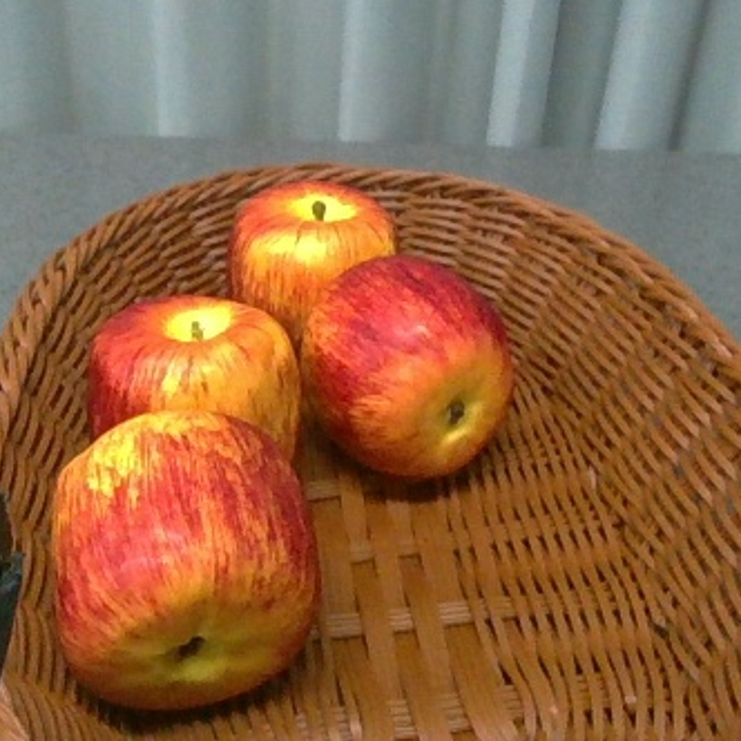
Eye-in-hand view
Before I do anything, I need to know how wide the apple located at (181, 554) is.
It's about 6.3 cm across.

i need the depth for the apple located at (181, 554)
The apple located at (181, 554) sits about 19.7 cm away.

